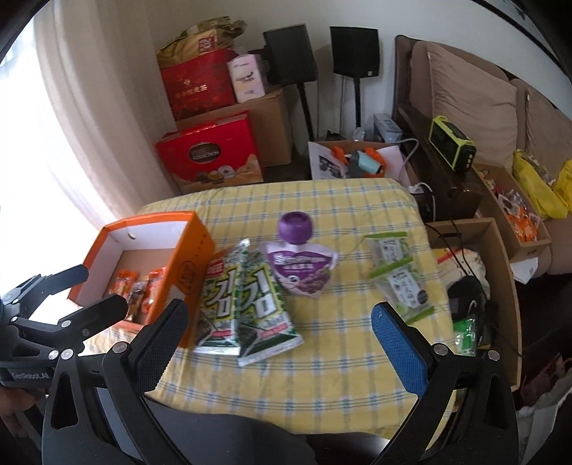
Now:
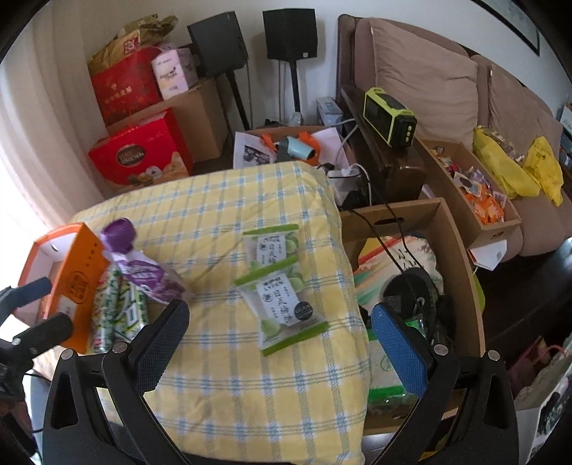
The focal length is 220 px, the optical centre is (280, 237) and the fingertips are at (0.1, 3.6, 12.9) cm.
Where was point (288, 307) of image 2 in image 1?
[413, 294]
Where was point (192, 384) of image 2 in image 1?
[330, 365]
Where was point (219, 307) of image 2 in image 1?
[351, 296]
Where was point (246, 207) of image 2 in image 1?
[359, 215]
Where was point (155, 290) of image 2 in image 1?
[304, 280]
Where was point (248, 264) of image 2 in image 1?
[375, 261]
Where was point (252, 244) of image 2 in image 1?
[376, 246]
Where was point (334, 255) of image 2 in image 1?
[432, 258]
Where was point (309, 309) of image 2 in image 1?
[426, 296]
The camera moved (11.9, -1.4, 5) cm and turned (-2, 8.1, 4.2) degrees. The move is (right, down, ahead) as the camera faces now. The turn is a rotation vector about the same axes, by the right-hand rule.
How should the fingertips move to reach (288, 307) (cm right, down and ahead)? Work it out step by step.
Match in image 1: (413, 294)
Lens distortion: too large to triangulate
Depth ≈ 18.9 cm
Right of the camera ≈ 0.7 cm
Down from the camera ≈ 6.3 cm
From the fingertips = (right, down, depth) - fingertips = (0.7, 6.3, 18.9) - (0.1, 3.6, 12.9) = (0.6, 2.7, 6.0) cm
Would the fingertips close on that exact spot? no
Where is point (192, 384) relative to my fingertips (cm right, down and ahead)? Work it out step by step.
Match in image 1: (330, 365)
Lens distortion: too large to triangulate
Depth ≈ 16.5 cm
Right of the camera ≈ -8.5 cm
Down from the camera ≈ 14.2 cm
From the fingertips = (right, down, depth) - fingertips = (-8.5, 14.2, 16.5) - (0.1, 3.6, 12.9) = (-8.6, 10.6, 3.6) cm
Would the fingertips close on that exact spot? no
